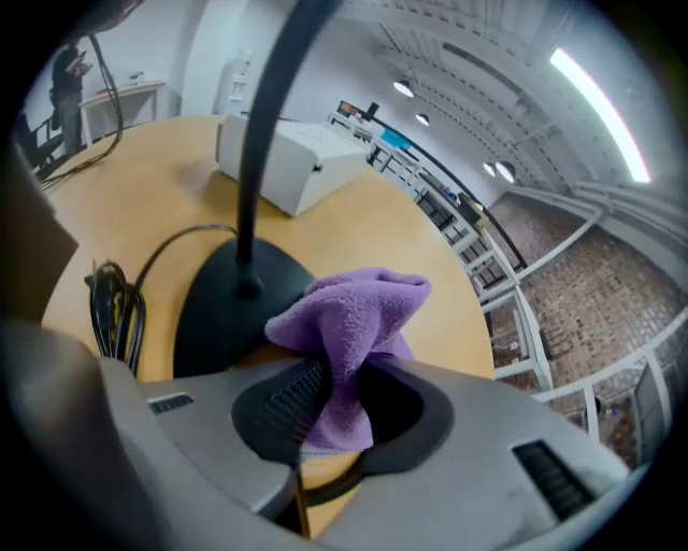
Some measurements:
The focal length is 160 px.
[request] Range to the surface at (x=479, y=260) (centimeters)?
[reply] 143.6
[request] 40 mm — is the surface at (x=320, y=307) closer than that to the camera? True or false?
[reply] false
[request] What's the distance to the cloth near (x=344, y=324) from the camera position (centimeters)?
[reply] 8.8
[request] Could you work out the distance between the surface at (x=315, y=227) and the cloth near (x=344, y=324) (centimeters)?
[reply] 15.6
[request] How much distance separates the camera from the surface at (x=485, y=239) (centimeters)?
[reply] 160.4
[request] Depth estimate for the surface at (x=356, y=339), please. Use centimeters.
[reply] 8.7
